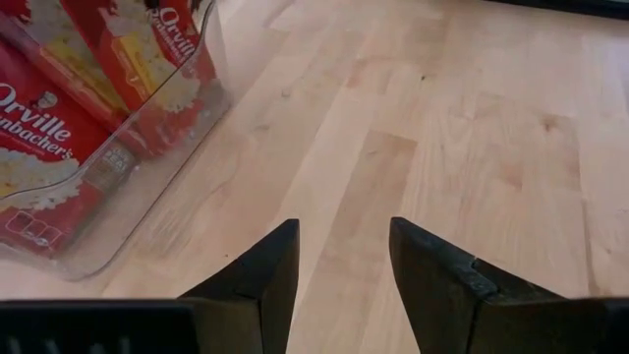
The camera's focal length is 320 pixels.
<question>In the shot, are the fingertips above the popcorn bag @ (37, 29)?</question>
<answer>no</answer>
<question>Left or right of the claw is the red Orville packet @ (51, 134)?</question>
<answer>left</answer>
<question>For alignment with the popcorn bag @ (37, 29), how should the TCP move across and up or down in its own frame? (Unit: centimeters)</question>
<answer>left 21.0 cm and up 8.0 cm</answer>
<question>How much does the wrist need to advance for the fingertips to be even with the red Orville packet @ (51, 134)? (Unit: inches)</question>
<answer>5.3 in</answer>
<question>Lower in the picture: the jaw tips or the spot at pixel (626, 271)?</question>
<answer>the spot at pixel (626, 271)</answer>
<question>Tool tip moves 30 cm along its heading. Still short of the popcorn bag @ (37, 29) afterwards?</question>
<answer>no</answer>
